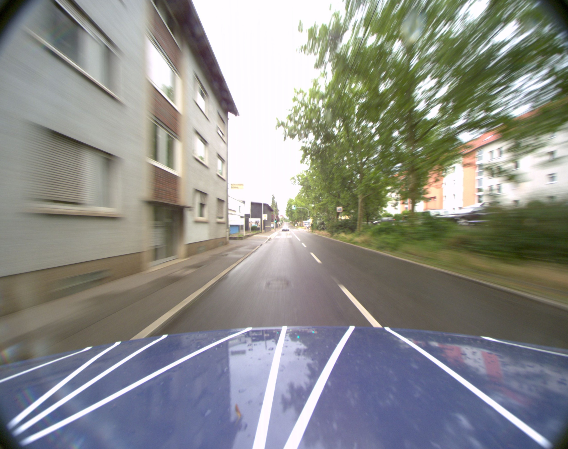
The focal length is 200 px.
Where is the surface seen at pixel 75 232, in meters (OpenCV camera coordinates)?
(-4.47, 0.12, 4.26)

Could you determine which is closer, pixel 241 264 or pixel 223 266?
pixel 223 266

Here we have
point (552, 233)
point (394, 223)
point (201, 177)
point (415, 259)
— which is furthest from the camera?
point (201, 177)

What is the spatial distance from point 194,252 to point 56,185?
617cm

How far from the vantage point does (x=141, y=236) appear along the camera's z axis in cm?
619

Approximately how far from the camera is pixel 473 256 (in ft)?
23.0

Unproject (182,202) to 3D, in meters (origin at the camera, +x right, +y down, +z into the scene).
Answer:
(-4.38, -1.03, 8.49)

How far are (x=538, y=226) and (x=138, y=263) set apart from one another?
34.2ft

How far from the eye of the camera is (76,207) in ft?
14.2

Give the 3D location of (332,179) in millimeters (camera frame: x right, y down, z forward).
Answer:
(5216, -5187, 21931)

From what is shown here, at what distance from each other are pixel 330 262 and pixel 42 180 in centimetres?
831

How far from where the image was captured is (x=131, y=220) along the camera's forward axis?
579 cm

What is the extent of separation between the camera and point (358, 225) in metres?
17.5

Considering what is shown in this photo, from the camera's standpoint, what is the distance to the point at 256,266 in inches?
321

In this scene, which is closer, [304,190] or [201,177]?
[201,177]

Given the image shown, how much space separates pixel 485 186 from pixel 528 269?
37.6m

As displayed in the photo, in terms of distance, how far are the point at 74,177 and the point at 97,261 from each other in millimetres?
1940

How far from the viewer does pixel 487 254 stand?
19.1 feet

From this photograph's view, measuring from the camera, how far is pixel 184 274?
656cm

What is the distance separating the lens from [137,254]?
6041mm

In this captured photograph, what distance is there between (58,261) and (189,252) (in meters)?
5.34

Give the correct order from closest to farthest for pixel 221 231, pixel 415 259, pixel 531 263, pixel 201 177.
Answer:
pixel 531 263, pixel 415 259, pixel 201 177, pixel 221 231

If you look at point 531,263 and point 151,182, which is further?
point 151,182
